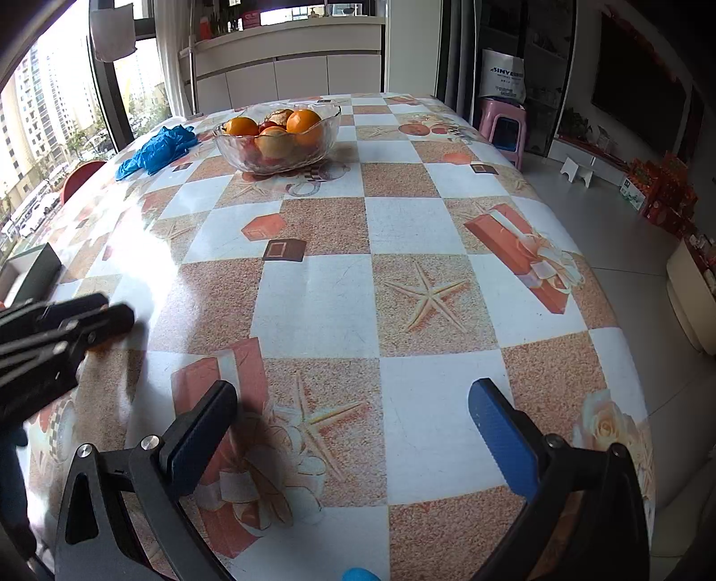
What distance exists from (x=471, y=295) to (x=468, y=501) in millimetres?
102

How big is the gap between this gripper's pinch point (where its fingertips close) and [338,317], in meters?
0.032

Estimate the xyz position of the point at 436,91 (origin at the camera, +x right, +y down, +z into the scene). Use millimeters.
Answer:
(439, -1104, 1054)

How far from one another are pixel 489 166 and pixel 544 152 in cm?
215.1

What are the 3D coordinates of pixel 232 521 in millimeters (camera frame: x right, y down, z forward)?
(-48, 87, 77)

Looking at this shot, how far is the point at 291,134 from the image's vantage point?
18.4cm

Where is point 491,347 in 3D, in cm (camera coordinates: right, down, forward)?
(6.7, 2.1, 11.9)

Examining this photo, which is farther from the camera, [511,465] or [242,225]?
[242,225]

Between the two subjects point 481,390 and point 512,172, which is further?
point 512,172

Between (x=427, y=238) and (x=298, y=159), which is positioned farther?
(x=298, y=159)

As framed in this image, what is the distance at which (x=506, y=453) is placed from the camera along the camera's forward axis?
2.75 inches

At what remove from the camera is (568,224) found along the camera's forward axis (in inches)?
43.68

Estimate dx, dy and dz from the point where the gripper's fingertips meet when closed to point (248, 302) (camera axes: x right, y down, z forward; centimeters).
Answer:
(-5.7, -3.8, 1.2)

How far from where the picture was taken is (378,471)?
92mm

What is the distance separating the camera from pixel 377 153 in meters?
0.249

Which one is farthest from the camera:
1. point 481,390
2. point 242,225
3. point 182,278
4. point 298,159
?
point 298,159

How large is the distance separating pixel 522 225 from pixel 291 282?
0.554 feet

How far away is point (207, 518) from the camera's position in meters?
0.076

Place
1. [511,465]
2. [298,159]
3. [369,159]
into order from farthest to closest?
[369,159], [298,159], [511,465]

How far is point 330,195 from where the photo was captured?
7.90 inches

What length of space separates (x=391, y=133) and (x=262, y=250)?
23.6 cm

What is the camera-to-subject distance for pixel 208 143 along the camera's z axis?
1.034 ft

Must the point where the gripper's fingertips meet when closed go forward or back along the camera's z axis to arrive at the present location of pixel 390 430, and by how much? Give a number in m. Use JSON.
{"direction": "back", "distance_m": 0.027}

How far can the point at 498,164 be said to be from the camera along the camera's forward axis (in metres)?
0.229

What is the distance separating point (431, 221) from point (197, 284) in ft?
0.519

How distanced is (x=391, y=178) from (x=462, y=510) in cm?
23.2

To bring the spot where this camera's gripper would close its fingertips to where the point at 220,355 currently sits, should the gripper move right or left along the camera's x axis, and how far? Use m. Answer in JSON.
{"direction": "left", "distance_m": 0.065}
